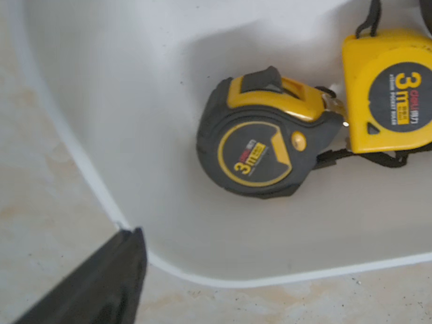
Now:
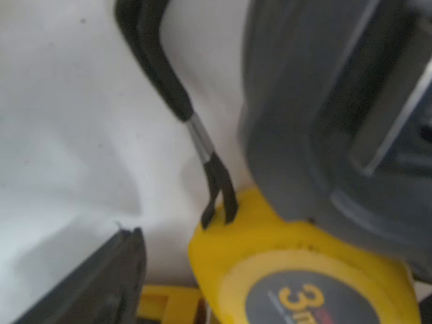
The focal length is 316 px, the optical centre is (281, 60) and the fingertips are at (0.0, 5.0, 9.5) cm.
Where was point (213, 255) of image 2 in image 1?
[363, 48]
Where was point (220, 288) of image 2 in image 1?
[362, 68]
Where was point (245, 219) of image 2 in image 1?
[386, 34]
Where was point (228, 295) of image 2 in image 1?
[366, 74]
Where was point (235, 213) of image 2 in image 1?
[375, 33]
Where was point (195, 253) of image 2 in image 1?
[349, 48]
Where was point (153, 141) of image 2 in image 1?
out of view
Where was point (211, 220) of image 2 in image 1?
[361, 33]
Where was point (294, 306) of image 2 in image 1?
[401, 86]
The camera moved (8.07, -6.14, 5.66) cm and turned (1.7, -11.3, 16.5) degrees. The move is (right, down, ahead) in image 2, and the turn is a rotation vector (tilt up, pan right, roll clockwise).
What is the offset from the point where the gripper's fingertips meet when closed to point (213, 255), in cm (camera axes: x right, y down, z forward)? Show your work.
In image 1: (363, 48)
Lens distortion: small
With the camera's turn undone = (363, 48) rotated by (-1.7, 11.3, -16.5) degrees = (427, 23)
Shift in y = 23 - 255 = -232 px
Pixels from centre = 23 - 60 = -37 px
Depth = (focal length * move down - pixels from centre * move ahead) / shift = (316 * (-6.14) - (-37) * 5.66) / (-232) = (-1940.24 - (-209.42)) / (-232) = -1730.82 / (-232) = 7.5 cm
Right of the camera: about -1.6 cm
Down from the camera: about 4.3 cm
From the fingertips = (right, down, depth) - fingertips = (-1.6, 4.3, 7.5) - (0.0, 5.0, 9.5) = (-1.6, -0.7, -2.0) cm
Would the fingertips close on that exact spot? maybe
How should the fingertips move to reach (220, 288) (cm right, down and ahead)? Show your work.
In image 1: (362, 68)
Lens distortion: small
With the camera's turn undone = (362, 68) rotated by (-1.7, 11.3, -16.5) degrees = (432, 44)
Shift in y = 44 - 288 = -244 px
Pixels from centre = 44 - 60 = -16 px
Depth = (focal length * move down - pixels from centre * move ahead) / shift = (316 * (-6.14) - (-16) * 5.66) / (-244) = (-1940.24 - (-90.56)) / (-244) = -1849.68 / (-244) = 7.6 cm
Right of the camera: about -1.5 cm
Down from the camera: about 5.1 cm
From the fingertips = (right, down, depth) - fingertips = (-1.5, 5.1, 7.6) - (0.0, 5.0, 9.5) = (-1.5, 0.1, -1.9) cm
Would the fingertips close on that exact spot? yes
